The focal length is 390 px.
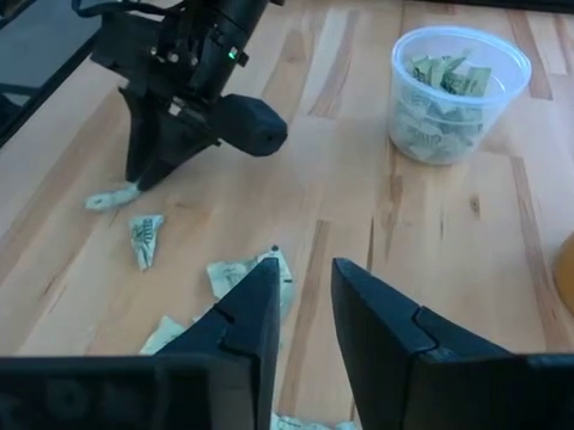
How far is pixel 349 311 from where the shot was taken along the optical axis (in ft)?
0.280

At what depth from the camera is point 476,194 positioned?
13.35 inches

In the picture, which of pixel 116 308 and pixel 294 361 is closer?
pixel 294 361

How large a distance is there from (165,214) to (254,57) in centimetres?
24.3

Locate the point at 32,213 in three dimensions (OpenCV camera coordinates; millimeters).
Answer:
(-217, -2, 324)

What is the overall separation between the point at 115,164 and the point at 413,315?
348mm

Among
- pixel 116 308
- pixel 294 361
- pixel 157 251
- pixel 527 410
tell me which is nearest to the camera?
pixel 527 410

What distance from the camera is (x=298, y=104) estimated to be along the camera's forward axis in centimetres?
41.1

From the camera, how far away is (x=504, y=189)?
0.342m

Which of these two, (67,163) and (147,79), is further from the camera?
(67,163)

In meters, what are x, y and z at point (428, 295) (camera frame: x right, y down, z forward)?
(0.101, 0.058, 0.282)

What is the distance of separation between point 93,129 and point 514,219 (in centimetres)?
39.8

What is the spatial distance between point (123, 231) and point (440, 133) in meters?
0.265

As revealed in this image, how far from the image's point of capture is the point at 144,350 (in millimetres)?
251

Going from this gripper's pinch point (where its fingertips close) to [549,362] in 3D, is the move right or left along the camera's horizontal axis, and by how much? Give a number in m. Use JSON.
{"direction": "right", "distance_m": 0.016}

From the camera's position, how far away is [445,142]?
31.5 cm

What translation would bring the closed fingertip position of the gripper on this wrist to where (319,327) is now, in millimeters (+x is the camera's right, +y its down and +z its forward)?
(15, 59, 157)

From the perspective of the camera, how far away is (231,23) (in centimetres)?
29.3

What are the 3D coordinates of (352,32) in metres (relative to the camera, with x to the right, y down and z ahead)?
(0.083, -0.235, 0.501)

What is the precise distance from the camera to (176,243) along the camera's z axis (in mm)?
307

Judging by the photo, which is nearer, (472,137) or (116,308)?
(116,308)

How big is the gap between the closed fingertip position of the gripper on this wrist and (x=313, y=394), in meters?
0.161

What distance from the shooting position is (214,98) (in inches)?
11.71

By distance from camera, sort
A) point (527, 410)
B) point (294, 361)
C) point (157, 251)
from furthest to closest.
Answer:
point (157, 251) > point (294, 361) > point (527, 410)

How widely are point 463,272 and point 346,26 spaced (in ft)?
1.199

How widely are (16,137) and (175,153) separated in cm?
19.2

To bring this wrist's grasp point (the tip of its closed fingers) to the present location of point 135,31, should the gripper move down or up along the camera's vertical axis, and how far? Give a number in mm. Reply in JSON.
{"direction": "up", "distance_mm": 140}
